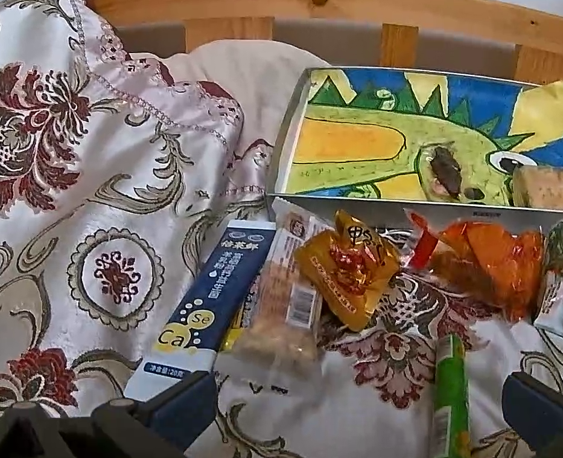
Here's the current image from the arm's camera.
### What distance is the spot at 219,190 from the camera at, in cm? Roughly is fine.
39

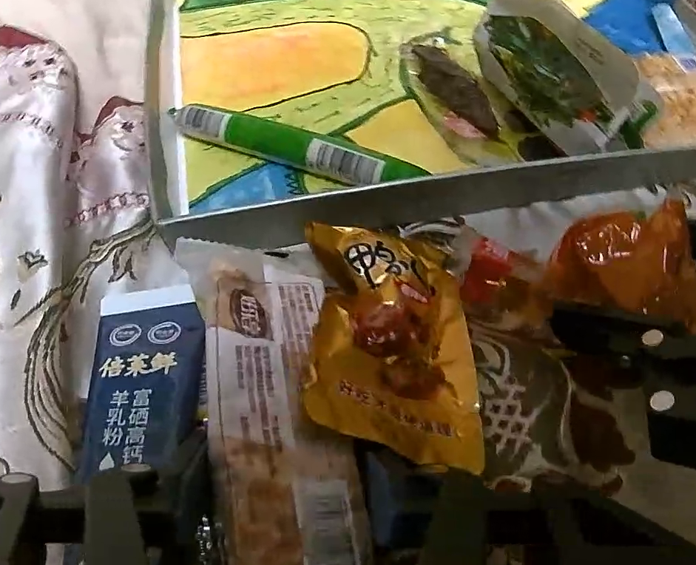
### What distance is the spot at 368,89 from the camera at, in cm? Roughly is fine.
29

